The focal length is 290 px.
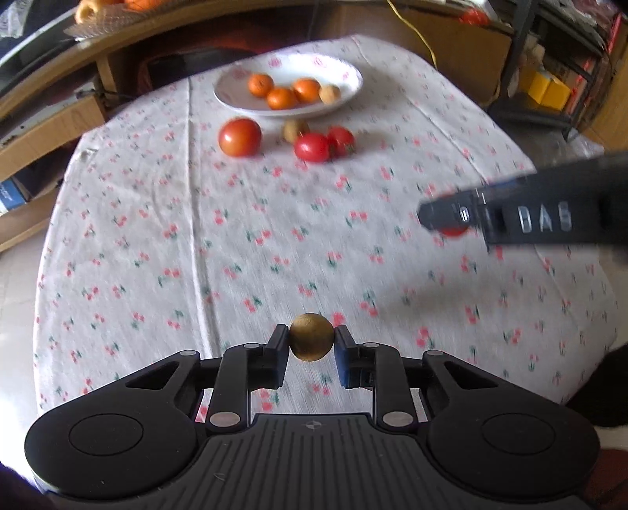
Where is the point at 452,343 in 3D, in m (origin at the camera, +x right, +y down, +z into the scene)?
(0.101, 0.056, 0.190)

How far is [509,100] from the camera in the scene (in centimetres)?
68.9

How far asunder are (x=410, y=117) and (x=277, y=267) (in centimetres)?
26.0

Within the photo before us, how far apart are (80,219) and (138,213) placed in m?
0.08

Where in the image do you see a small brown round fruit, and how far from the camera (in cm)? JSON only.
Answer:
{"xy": [311, 342], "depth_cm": 14.0}

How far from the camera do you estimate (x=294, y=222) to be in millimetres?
240

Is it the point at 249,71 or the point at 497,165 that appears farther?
the point at 249,71

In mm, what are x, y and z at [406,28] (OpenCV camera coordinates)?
(174, -443, 395)

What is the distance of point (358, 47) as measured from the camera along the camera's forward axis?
39.7cm

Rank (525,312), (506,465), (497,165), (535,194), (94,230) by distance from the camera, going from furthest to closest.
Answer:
(497,165), (94,230), (525,312), (535,194), (506,465)

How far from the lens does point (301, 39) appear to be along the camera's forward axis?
1.574 feet

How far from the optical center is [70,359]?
170mm

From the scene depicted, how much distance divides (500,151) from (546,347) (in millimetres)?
245

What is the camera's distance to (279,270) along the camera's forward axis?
0.22m

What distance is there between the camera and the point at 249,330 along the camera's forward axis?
0.641ft

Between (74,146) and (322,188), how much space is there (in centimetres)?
54.3

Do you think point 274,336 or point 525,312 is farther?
point 525,312

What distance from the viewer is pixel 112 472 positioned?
36 millimetres
